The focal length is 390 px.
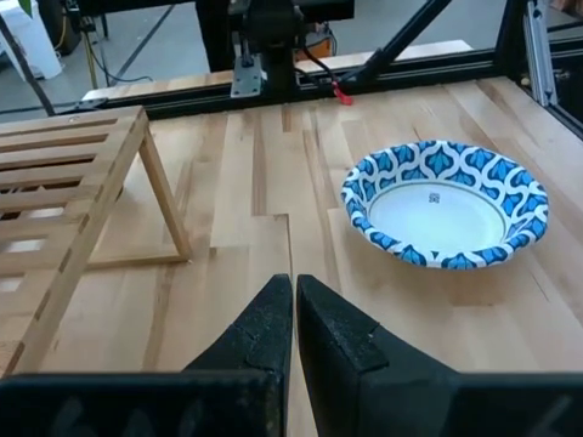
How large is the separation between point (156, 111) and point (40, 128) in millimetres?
388

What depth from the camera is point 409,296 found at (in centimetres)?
35.6

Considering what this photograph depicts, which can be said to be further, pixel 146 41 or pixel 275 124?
pixel 146 41

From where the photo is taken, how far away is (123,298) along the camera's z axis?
1.231 ft

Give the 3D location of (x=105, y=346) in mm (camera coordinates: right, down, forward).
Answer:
(-166, 114, 335)

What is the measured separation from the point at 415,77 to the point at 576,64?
0.784 feet

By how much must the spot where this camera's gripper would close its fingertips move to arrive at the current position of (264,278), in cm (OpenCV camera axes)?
(-2.8, 3.8, 27.3)

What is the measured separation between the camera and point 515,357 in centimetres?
30.8

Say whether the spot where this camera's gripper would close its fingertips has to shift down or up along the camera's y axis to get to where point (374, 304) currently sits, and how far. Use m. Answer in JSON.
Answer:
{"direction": "down", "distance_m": 0.055}

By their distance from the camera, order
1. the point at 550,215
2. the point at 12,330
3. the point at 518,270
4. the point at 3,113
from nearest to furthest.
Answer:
the point at 12,330
the point at 518,270
the point at 550,215
the point at 3,113

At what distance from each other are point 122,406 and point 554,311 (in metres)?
0.383

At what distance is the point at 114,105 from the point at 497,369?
0.700 metres

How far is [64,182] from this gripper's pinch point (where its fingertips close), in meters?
0.201

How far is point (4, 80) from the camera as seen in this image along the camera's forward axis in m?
3.467

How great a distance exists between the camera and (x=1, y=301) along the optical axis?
6.45 inches

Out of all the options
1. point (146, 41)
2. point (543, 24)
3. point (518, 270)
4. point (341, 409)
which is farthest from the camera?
point (146, 41)

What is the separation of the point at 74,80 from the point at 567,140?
359.6 centimetres

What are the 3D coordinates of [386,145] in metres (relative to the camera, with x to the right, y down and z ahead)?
(0.127, -0.099, 0.546)

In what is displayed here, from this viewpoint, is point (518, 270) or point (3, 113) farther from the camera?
point (3, 113)

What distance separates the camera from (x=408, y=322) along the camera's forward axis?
337 mm

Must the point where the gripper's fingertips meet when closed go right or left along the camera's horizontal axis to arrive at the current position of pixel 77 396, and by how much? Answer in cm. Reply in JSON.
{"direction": "left", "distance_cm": 1.9}

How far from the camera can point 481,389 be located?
36 mm

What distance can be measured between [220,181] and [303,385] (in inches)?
11.58

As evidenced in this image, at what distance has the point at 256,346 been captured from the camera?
0.065 m

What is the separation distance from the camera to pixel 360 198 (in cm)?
42.0

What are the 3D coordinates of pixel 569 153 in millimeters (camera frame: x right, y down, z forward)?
(328, -77, 495)
